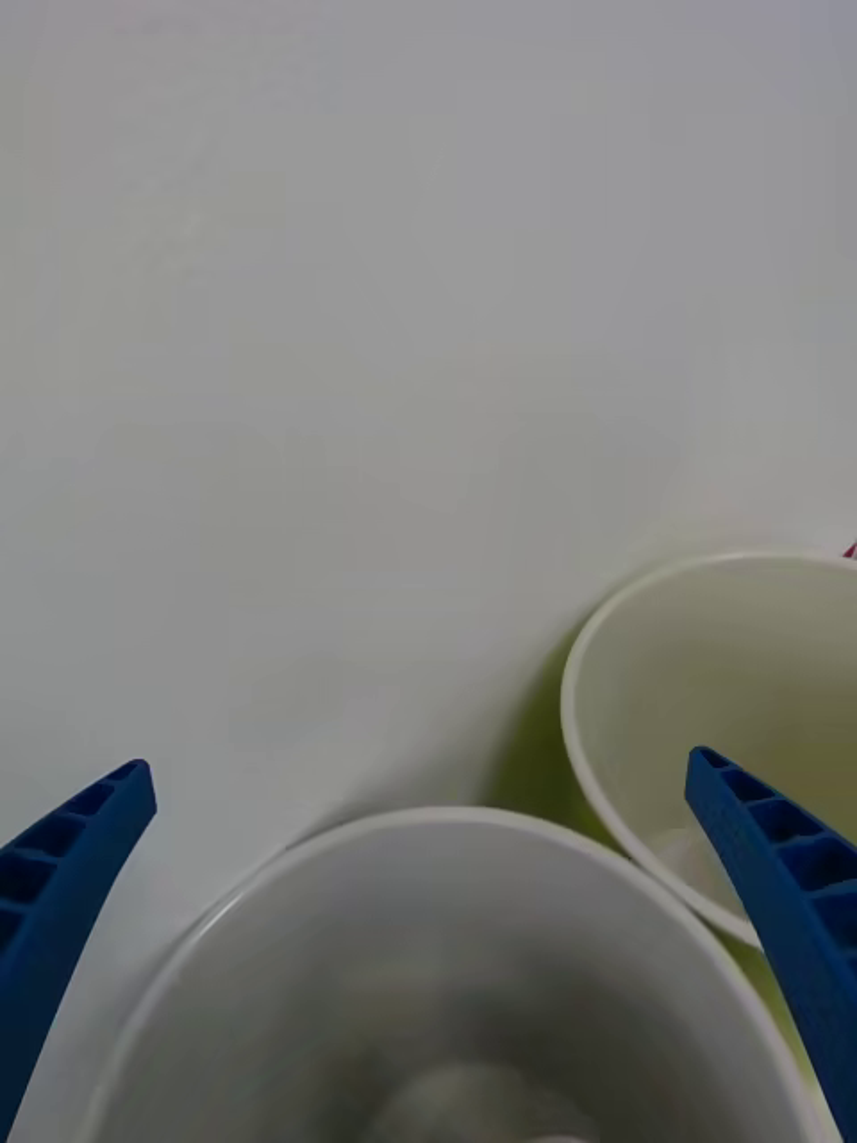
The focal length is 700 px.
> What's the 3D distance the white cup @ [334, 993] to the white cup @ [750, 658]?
266 millimetres
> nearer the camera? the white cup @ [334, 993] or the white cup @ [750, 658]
the white cup @ [334, 993]
